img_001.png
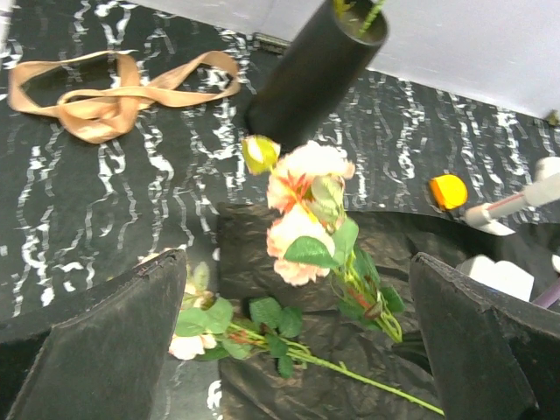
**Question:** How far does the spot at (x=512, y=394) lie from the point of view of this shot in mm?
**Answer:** 74mm, roughly.

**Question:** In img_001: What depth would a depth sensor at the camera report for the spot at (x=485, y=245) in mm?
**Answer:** Estimated at 495mm.

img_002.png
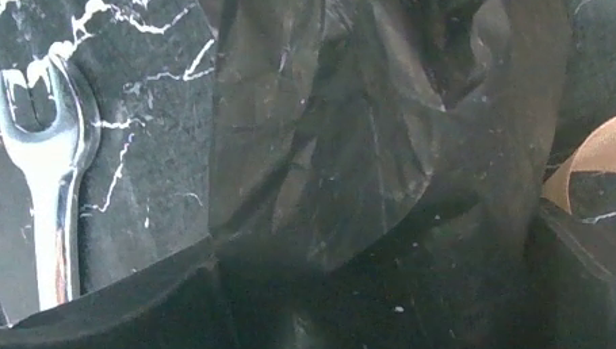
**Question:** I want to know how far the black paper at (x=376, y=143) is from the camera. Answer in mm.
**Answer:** 94mm or so.

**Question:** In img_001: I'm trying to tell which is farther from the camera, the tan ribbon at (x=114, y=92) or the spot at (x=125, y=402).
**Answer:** The tan ribbon at (x=114, y=92).

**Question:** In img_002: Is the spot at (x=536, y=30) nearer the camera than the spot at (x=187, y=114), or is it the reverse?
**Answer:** Going with the spot at (x=536, y=30).

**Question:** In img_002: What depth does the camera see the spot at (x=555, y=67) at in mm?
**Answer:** I'd say 102mm.

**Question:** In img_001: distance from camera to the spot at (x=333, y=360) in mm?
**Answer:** The depth is 468mm.

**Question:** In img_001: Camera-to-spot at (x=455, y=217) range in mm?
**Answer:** I'd say 630mm.

